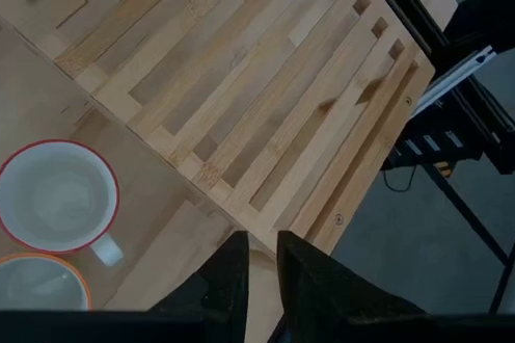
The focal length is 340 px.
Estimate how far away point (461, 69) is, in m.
0.503
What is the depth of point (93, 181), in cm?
27.8
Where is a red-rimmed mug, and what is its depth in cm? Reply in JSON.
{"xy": [54, 196], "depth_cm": 32.4}
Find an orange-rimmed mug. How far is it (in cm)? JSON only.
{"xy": [29, 281], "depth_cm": 32.0}
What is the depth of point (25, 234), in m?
0.240
